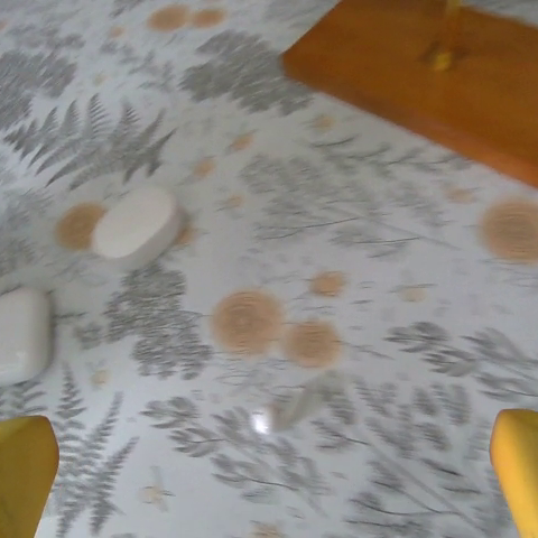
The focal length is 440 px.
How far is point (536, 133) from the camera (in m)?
0.272
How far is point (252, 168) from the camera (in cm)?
31.6
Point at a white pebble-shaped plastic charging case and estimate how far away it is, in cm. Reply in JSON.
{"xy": [12, 344], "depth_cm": 26.4}
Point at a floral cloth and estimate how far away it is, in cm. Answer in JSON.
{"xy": [346, 246], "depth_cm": 27.5}
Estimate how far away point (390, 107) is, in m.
0.306
